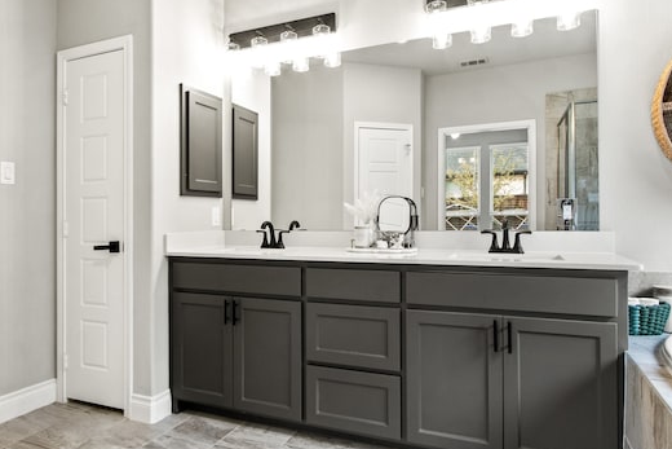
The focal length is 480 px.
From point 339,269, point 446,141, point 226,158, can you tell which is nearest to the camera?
point 339,269

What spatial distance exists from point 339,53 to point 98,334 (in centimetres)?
218

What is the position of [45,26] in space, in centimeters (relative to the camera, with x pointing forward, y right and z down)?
(275, -172, -117)

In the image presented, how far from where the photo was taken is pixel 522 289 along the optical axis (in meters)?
1.98

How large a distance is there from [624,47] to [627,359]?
1.49m

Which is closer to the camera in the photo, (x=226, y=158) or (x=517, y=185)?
(x=517, y=185)

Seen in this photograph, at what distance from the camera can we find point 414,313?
214 cm

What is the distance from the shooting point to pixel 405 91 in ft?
9.08

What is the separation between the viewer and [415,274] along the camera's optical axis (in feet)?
7.00

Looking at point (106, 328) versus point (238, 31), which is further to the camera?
point (238, 31)

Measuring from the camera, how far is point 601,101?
241 centimetres

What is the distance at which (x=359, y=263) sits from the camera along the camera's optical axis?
222 centimetres

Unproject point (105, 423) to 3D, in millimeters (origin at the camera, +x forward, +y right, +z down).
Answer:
(2496, -1237, 1067)

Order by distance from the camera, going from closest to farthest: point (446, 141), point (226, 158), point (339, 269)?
point (339, 269) < point (446, 141) < point (226, 158)

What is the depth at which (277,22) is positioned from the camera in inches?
121

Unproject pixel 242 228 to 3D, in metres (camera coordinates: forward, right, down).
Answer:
(3.13, -0.62, 0.03)

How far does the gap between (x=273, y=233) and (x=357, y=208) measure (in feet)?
1.80

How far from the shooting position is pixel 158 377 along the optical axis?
2.58m

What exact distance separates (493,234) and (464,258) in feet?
1.49

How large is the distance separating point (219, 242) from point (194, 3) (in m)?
1.49

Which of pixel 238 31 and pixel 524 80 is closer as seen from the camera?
pixel 524 80

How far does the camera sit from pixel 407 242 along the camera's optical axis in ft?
8.75

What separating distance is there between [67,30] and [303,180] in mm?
1667
